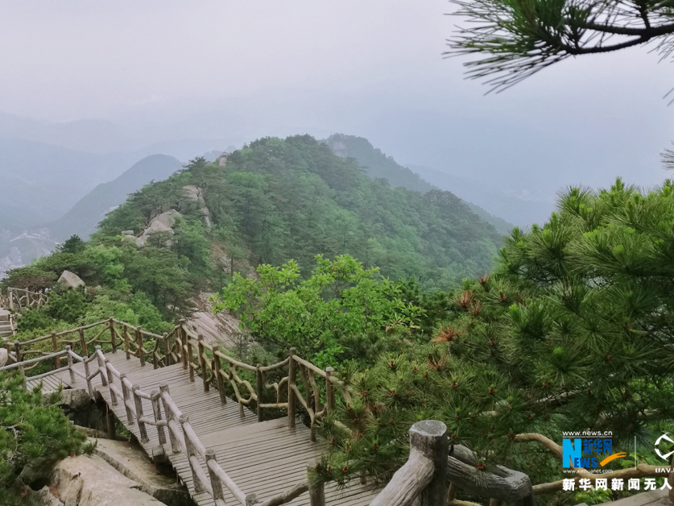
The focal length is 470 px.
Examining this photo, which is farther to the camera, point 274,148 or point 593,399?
point 274,148

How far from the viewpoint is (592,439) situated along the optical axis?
2.67 m

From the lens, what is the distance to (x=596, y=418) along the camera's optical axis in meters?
2.04

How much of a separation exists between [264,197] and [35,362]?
27404 mm

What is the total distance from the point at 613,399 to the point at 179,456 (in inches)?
164

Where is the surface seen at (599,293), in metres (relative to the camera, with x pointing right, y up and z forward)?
(1.02, -0.16, 1.84)

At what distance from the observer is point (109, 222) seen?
86.4 feet

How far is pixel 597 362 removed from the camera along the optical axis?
5.68ft

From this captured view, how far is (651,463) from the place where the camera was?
4.00 metres

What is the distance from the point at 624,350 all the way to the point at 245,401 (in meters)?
4.93

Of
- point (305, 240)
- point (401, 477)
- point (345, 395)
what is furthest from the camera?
point (305, 240)

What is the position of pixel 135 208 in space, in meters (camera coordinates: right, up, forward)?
(-11.63, 2.58, 27.32)

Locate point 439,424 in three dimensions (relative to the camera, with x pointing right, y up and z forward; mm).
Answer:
(384, -643, 1777)

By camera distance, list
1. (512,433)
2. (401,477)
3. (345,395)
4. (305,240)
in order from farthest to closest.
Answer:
(305,240)
(345,395)
(512,433)
(401,477)

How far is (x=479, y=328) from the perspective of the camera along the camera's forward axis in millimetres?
2310

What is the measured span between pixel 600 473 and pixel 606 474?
0.88 ft

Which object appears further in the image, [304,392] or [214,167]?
[214,167]

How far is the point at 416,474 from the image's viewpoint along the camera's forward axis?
1.73 metres

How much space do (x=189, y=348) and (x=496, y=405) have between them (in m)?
6.26

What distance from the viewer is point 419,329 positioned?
7562 millimetres

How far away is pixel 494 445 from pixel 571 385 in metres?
0.41

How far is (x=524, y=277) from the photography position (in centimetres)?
252

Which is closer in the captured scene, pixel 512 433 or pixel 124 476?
pixel 512 433
